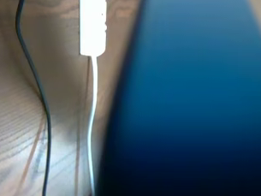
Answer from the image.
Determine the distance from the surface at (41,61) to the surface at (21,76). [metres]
0.044 metres
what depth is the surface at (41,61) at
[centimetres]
40.5 centimetres
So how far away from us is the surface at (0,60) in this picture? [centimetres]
33.2 centimetres
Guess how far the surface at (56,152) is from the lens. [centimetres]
47.9 centimetres
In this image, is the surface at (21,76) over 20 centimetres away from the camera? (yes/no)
yes
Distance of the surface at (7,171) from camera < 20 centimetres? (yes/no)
no
